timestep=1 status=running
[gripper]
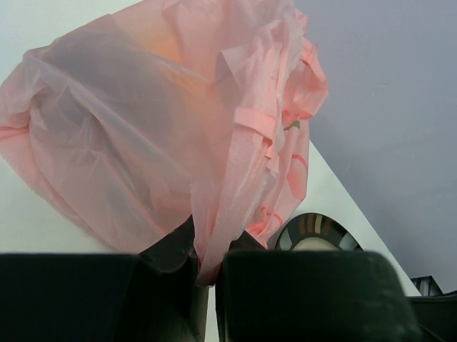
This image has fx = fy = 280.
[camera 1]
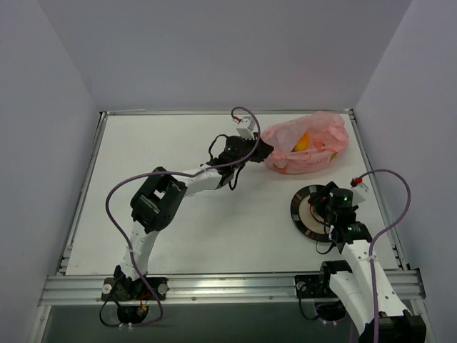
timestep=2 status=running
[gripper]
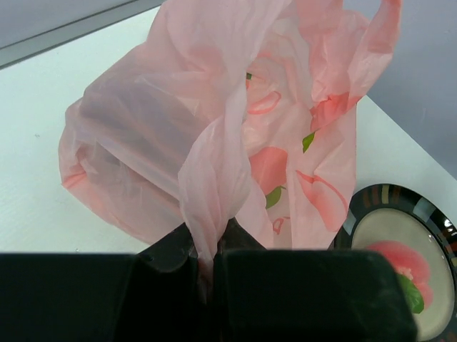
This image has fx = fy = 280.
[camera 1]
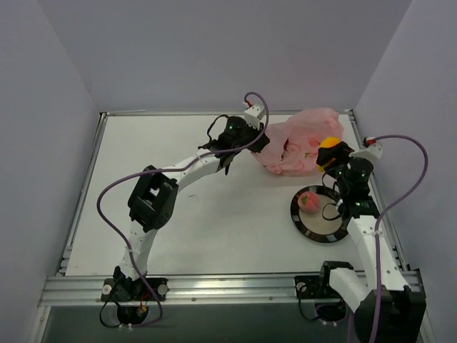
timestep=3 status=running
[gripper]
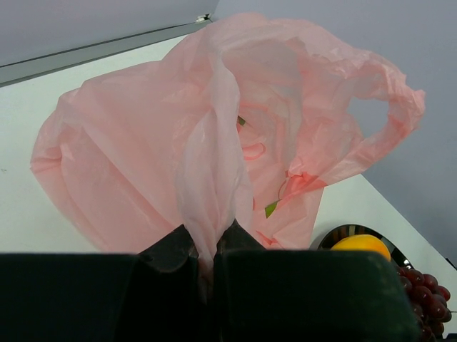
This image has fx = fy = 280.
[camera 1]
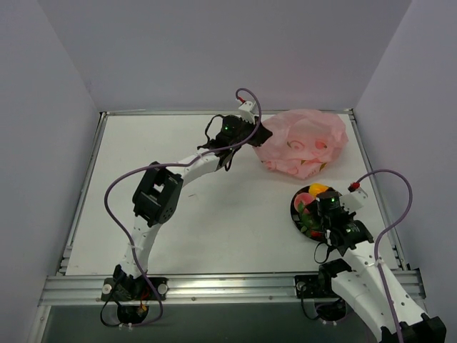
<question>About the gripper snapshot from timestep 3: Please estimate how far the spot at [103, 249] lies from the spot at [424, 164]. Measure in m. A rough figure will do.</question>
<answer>About 0.54 meters.</answer>
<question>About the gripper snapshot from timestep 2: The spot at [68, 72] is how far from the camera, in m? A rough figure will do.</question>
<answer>About 0.34 meters.</answer>
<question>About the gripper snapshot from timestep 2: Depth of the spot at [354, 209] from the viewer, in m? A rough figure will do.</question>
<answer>About 0.36 meters.</answer>
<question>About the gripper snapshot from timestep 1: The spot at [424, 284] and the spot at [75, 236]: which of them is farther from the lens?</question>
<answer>The spot at [424, 284].</answer>
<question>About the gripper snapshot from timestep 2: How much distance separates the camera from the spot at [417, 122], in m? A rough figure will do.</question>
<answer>About 0.50 meters.</answer>
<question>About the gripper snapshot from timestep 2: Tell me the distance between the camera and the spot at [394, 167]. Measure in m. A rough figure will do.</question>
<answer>About 0.43 meters.</answer>
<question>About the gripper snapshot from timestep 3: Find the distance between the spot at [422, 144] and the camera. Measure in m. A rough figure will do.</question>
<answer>About 0.48 meters.</answer>
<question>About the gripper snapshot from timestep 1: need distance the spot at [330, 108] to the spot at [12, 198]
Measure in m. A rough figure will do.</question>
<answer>About 0.50 meters.</answer>
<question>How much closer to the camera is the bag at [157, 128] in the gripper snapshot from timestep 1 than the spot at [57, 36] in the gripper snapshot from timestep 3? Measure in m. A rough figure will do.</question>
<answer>0.12 meters.</answer>
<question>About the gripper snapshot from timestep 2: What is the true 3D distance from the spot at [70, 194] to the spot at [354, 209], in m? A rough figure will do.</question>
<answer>About 0.33 meters.</answer>
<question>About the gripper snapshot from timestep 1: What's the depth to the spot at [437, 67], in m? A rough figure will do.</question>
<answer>About 0.41 meters.</answer>
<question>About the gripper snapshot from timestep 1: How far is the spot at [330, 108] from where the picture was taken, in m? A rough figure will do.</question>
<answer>About 0.53 meters.</answer>
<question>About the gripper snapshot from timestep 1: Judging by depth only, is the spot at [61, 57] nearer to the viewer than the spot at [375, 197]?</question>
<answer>Yes.</answer>
